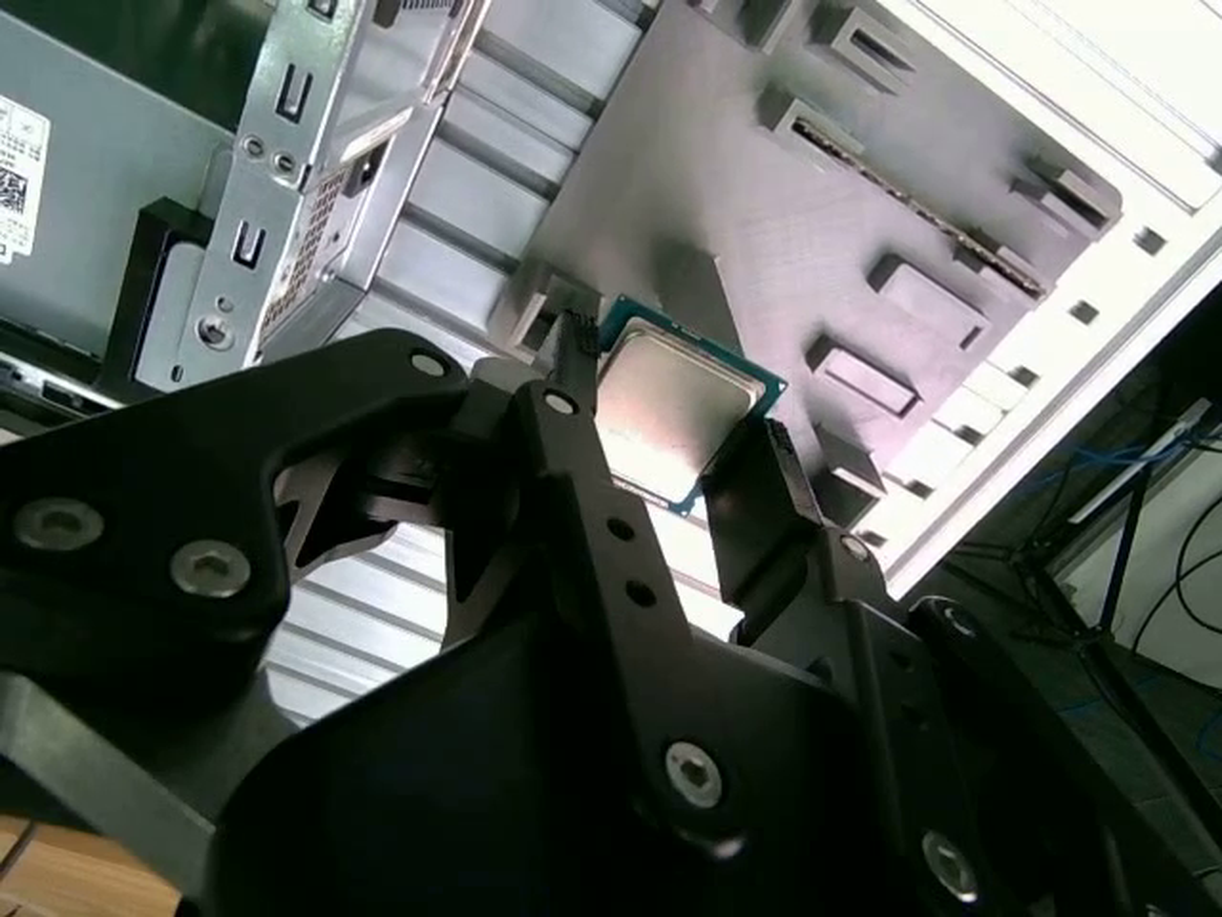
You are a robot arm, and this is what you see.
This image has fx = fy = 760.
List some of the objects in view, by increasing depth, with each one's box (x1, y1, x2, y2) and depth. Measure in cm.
1. metal drive bracket: [158, 0, 372, 392], 15.7 cm
2. black cable: [1096, 464, 1153, 632], 114.3 cm

